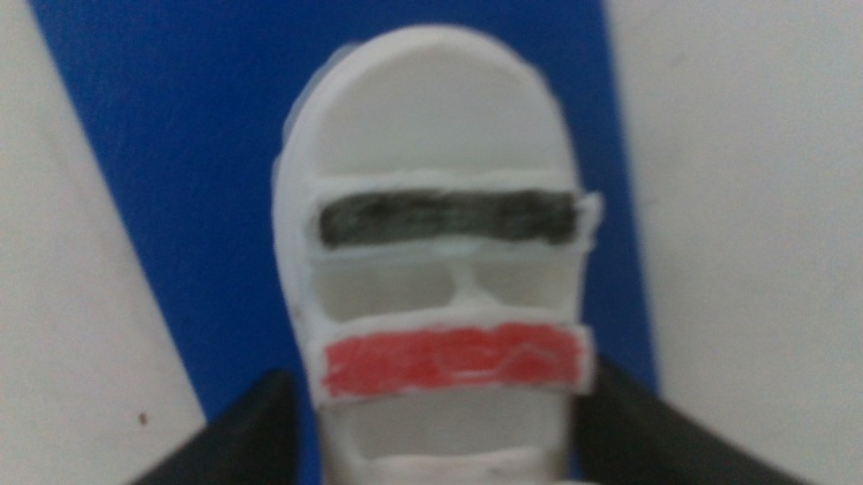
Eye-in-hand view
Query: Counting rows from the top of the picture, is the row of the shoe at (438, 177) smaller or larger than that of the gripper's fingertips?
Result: smaller
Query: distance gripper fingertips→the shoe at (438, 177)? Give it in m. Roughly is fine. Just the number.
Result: 0.04
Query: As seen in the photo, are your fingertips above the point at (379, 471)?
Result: yes
